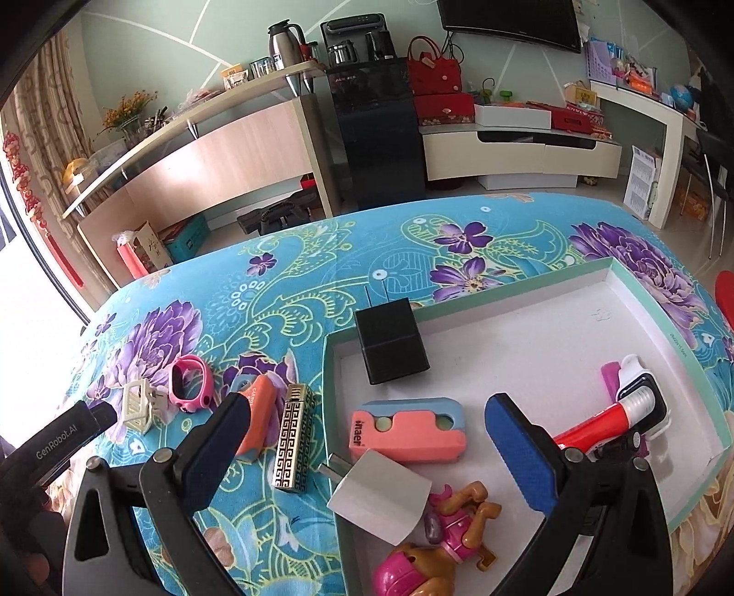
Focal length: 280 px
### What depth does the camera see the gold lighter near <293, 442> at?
The depth of the gold lighter near <293, 442> is 167 millimeters.

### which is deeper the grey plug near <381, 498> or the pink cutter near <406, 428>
For the grey plug near <381, 498> versus the pink cutter near <406, 428>, the deeper object is the pink cutter.

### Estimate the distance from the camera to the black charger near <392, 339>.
In camera coordinates, the black charger near <392, 339> has a depth of 182 millimeters.

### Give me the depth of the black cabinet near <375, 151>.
The range from the camera to the black cabinet near <375, 151> is 1046 millimeters.

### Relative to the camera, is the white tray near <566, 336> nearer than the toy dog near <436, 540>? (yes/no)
no

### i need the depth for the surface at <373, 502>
Looking through the camera, the surface at <373, 502> is about 111 millimeters away.

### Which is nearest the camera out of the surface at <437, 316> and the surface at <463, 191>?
Depth-wise, of the surface at <437, 316> and the surface at <463, 191>, the nearer is the surface at <437, 316>.

